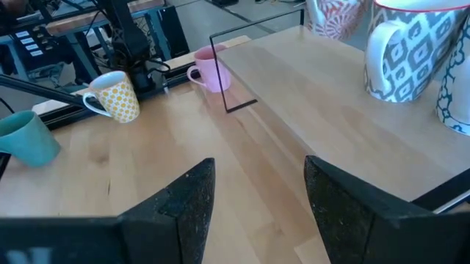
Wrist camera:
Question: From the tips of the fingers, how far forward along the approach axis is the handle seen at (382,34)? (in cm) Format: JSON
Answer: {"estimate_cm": 14.8}

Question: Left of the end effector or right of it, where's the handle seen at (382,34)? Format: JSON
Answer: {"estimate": "right"}

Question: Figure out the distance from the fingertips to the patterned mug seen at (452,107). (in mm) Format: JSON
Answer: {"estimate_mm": 233}

